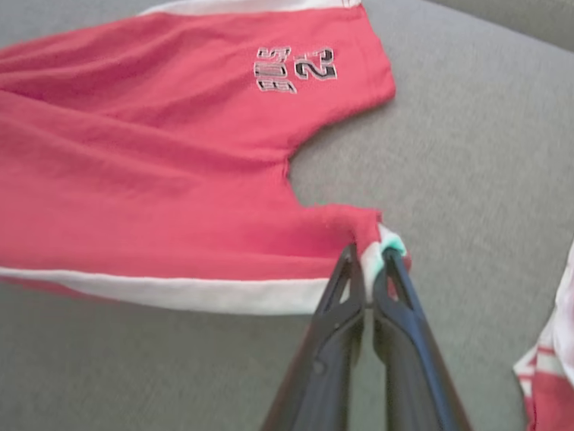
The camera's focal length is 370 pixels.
Estimate how far from the lens the spot at pixel (471, 395) is. Measure in meters. Roughly is fine. It's 0.19 meters away.
Estimate how far from the lens the spot at pixel (117, 194) is. Measure in meters. Roughly is fine. It's 0.25 meters away.
Estimate how far from the lens the spot at pixel (537, 20) is. Measure in meters. Roughly is fine. It's 0.38 meters away.
Estimate how far from the lens the spot at pixel (267, 65) is. Measure in meters. Roughly is fine. It's 0.30 meters away.
Estimate how far from the lens the spot at pixel (13, 14) is. Measure in meters. Roughly is fine. It's 0.39 meters away.
